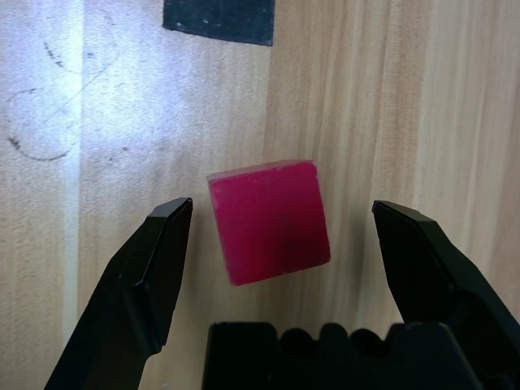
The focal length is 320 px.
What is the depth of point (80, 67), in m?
0.136
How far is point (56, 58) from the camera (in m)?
0.134
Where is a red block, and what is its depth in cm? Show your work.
Position in the image: (268, 206)
Opposite edges: (219, 231), (322, 210)
Span in the image = √((322 − 219)² + (231 − 210)²) = 105 px
Real span ≈ 3.9 cm
Distance = focal length × real span ÷ span in the image = 320 × 3.9 ÷ 105 = 11.9 cm
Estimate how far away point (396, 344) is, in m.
0.055
